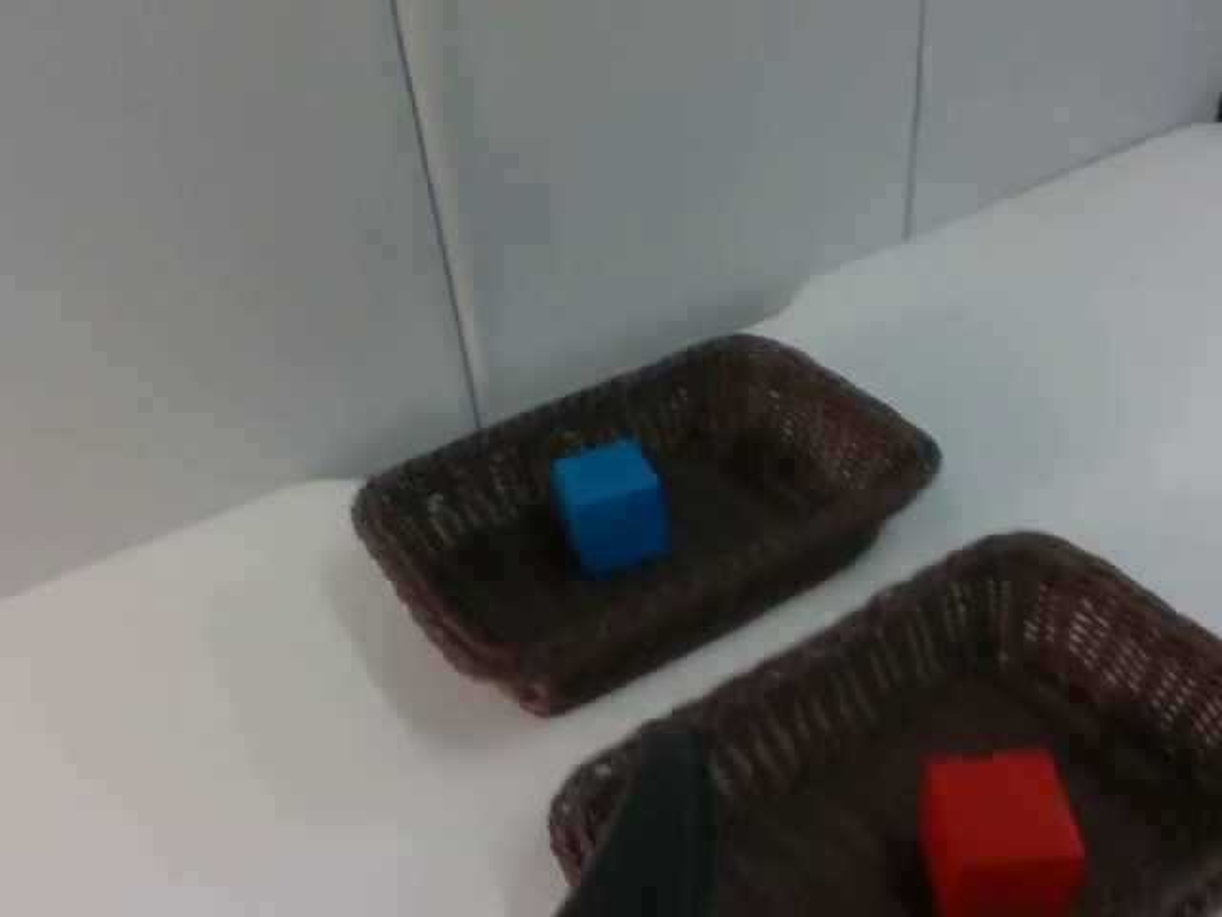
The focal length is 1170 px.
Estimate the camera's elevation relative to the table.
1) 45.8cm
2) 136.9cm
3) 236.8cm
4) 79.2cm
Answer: 1) 45.8cm
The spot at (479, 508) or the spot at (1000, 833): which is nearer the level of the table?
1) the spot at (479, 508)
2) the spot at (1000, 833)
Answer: 1) the spot at (479, 508)
